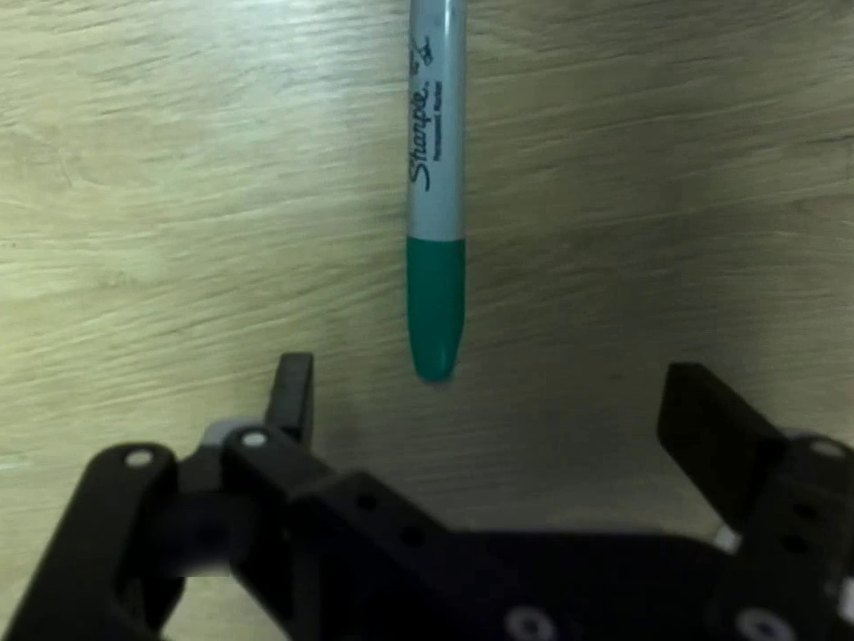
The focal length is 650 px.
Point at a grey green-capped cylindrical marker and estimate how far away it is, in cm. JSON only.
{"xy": [438, 204], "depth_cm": 21.6}
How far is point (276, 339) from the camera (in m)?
0.243
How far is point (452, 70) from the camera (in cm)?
20.4
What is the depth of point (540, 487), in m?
0.261
